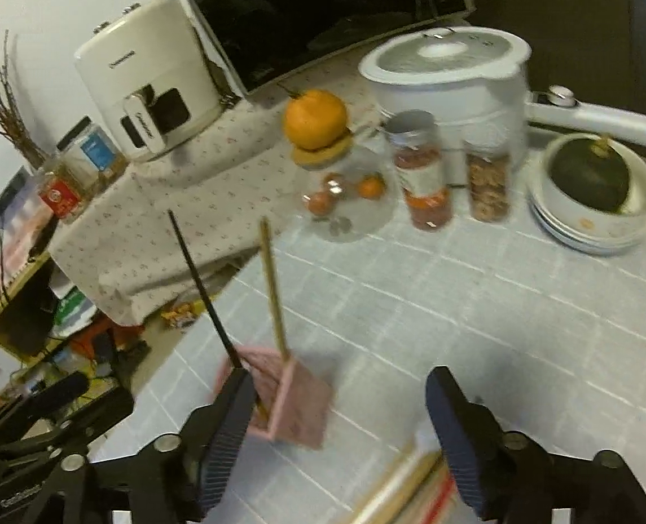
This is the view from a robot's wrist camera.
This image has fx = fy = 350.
between the spot at column 618, row 439 and the spot at column 268, row 320 which is further from camera
Answer: The spot at column 268, row 320.
Depth estimate for the spot at column 139, row 34, please. Give it in mm.
Answer: 442 millimetres.
Need to know if the spot at column 229, row 234 is further from the camera than the spot at column 523, row 456. True or false?
Answer: True.
Find the distance between the spot at column 216, row 57 and the camera. Give it in mm.
Answer: 496 millimetres.
Please verify whether the lens is less than 200 millimetres from the spot at column 347, row 189. True or false?
Answer: False.
